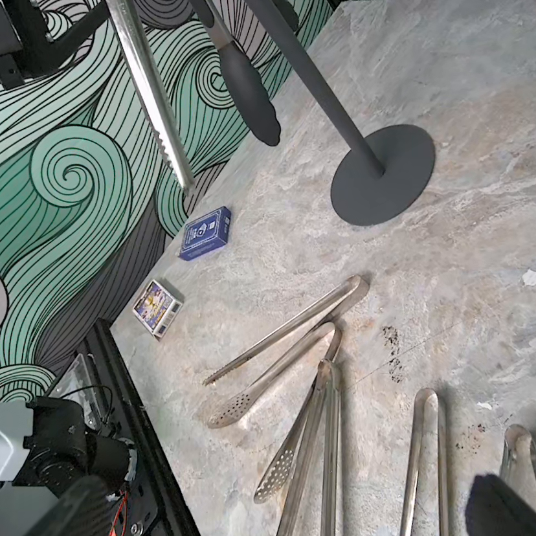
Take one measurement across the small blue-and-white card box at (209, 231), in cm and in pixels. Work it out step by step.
Physical size ≈ 9.2 cm
Edges: (181, 246), (230, 222)
Apparent size = √((230 - 181)² + (246 - 222)²) = 55 px
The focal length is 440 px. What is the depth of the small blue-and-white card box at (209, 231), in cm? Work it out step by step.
Distance from the camera = focal length × physical size / apparent size = 440 × 9.2 / 55 = 73.6 cm
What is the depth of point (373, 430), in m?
0.406
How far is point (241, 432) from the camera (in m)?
0.492
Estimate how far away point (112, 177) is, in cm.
75.1
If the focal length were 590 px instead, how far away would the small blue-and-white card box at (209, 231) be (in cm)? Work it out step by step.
Distance from the camera = focal length × physical size / apparent size = 590 × 9.2 / 55 = 98.7 cm
